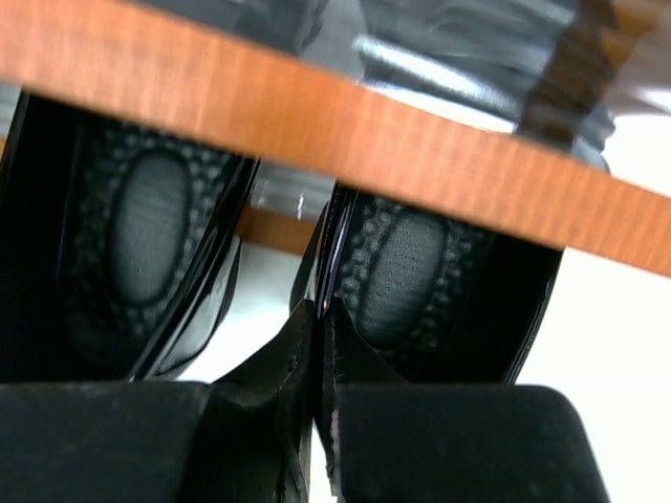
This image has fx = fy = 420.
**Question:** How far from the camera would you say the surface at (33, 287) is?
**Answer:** 15.1cm

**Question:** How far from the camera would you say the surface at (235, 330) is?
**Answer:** 24.9cm

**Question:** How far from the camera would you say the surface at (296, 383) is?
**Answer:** 7.6cm

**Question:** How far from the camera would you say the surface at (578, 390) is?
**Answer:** 30.1cm

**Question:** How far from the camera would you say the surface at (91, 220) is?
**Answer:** 16.9cm

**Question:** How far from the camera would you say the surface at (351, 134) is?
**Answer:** 8.4cm

